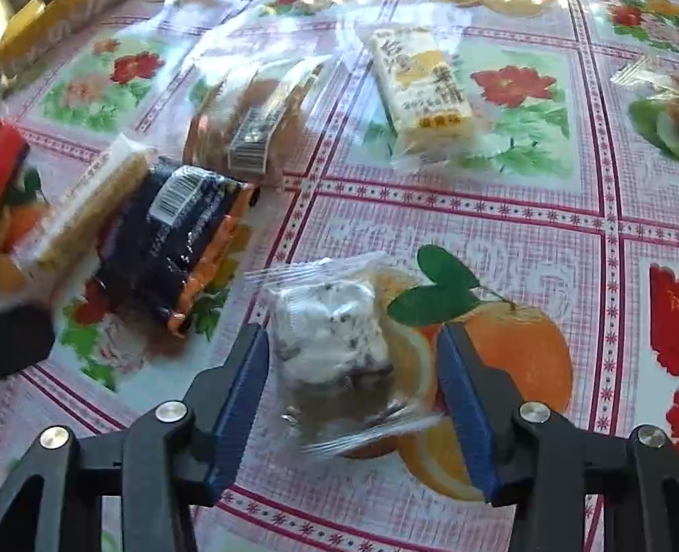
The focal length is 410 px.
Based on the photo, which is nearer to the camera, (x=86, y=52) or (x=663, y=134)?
(x=663, y=134)

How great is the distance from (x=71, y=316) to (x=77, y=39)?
25.0cm

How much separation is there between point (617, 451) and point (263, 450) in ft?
0.332

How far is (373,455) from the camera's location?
0.381 ft

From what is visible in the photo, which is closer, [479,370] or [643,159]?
[479,370]

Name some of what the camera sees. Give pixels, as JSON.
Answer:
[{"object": "clear-wrapped white cake", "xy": [332, 346]}]

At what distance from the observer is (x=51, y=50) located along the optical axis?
25.8 cm

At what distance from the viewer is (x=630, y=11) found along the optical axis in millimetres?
181

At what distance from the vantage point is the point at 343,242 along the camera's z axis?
0.497ft

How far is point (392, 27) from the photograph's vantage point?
0.209 metres

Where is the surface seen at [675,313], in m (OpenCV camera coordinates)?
(0.116, 0.017, 0.108)

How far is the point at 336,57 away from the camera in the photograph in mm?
204

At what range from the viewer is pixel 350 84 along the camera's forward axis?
0.625 feet

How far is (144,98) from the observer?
0.730ft

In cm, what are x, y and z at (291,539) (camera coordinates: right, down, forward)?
(-1.5, 8.2, 10.8)

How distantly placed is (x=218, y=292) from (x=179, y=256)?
2.0 centimetres

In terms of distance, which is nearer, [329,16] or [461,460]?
[461,460]
